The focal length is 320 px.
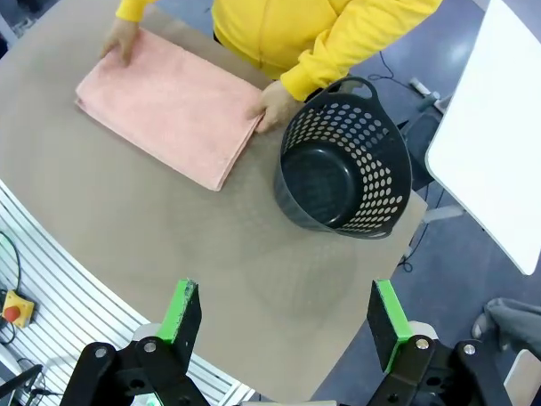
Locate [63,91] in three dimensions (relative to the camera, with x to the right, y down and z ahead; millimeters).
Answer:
(-509, -276, 646)

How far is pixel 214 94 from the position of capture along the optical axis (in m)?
0.664

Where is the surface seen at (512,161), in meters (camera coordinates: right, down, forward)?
(0.807, -0.141, 0.858)

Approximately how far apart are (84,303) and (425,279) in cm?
170.2

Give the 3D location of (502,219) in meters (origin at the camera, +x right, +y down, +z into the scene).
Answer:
(0.715, 0.049, 0.813)

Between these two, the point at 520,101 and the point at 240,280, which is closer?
the point at 240,280

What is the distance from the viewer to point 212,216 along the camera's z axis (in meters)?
0.662

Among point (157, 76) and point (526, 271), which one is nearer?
point (157, 76)

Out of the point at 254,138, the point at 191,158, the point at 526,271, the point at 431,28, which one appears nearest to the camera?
the point at 191,158

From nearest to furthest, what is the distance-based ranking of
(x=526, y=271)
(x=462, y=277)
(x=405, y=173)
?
(x=405, y=173)
(x=526, y=271)
(x=462, y=277)

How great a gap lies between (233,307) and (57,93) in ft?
2.172

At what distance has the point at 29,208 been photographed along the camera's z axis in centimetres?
59.2

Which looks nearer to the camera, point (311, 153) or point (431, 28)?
point (311, 153)

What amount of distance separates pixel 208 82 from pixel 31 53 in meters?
0.544

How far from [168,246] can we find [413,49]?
2.110 meters

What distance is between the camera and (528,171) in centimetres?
87.1

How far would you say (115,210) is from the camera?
0.630 m

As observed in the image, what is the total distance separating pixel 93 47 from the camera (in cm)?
67.5

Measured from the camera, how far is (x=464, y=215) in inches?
71.15

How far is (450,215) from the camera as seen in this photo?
1056mm

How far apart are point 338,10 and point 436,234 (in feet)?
5.242

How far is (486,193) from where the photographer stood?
2.667ft

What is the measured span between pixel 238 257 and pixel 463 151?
699 millimetres
